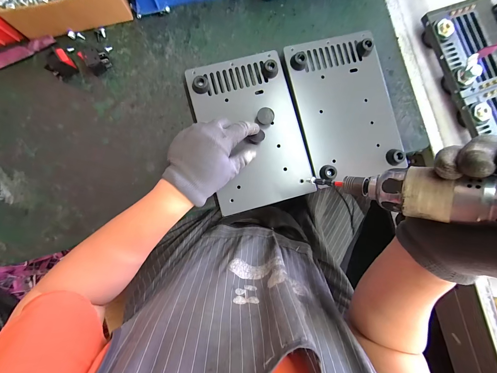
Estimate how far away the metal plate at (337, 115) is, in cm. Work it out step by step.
Edge pixels: (329, 37), (365, 176)
Real span ~ 22.7 cm
Span in pixels = sqrt((365 - 329)**2 + (176 - 37)**2) = 144 px
Focal length ~ 220 px
Depth = focal length * real span / span in pixels = 220 * 22.7 / 144 = 34.7 cm
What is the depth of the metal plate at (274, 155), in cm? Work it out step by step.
Edge pixels: (229, 60), (270, 204)
Real span ~ 22.6 cm
Span in pixels = sqrt((270 - 229)**2 + (204 - 60)**2) = 150 px
Depth = focal length * real span / span in pixels = 220 * 22.6 / 150 = 33.1 cm
